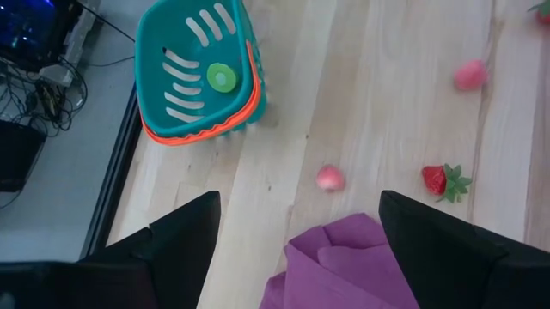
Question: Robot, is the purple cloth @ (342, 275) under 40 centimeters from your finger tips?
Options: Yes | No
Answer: Yes

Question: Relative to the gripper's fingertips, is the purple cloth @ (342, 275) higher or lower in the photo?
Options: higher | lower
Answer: lower

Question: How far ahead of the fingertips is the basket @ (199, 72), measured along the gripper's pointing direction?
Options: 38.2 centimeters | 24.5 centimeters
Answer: 38.2 centimeters

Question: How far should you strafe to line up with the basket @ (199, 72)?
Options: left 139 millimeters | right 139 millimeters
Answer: left 139 millimeters

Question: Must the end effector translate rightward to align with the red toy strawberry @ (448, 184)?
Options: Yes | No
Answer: Yes

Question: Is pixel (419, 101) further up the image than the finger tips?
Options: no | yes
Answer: yes

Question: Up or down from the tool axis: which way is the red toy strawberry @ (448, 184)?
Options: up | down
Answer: down

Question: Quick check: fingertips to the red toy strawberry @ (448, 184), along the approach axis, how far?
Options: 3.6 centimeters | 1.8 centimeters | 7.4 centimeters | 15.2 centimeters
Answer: 15.2 centimeters

